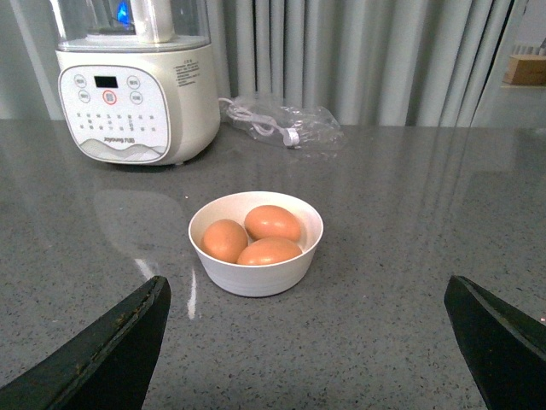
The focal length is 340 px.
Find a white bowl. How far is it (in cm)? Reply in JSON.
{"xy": [266, 279], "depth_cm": 26.8}
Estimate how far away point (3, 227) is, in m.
0.384
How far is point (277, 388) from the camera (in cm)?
22.1
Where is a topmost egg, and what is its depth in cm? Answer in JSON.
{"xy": [268, 221], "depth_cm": 32.6}
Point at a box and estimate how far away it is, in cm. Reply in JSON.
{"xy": [525, 73], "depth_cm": 70.1}
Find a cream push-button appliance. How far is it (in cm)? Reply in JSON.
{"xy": [137, 83], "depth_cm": 42.8}
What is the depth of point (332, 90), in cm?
70.6
